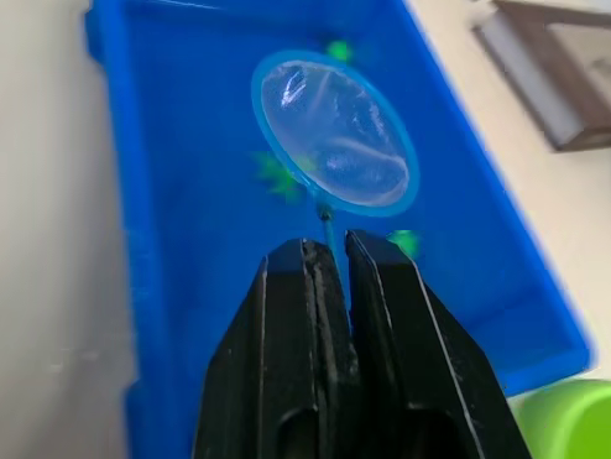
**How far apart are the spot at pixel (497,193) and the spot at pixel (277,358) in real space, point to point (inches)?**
8.8

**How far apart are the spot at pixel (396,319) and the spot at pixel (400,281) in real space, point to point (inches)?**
0.3

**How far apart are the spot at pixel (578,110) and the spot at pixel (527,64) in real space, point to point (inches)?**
2.6

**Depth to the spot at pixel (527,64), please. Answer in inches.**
18.0

